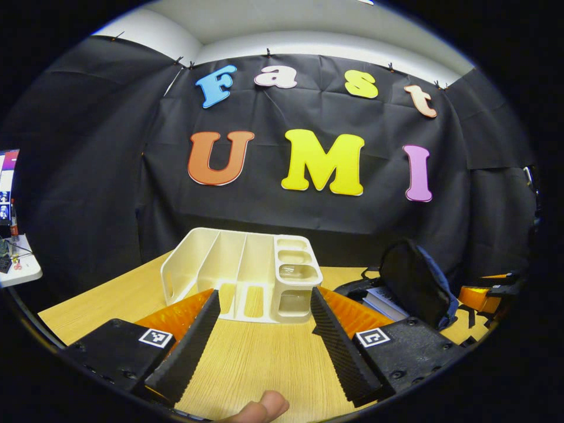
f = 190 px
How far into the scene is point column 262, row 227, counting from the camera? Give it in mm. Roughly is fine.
Roughly 728mm from the viewpoint.
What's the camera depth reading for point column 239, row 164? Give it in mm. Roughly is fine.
Approximately 731mm.
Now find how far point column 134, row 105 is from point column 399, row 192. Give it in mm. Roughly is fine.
It comes to 1331mm.
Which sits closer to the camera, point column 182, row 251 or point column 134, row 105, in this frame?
I'd say point column 182, row 251.
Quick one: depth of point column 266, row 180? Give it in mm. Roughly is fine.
Around 730mm.
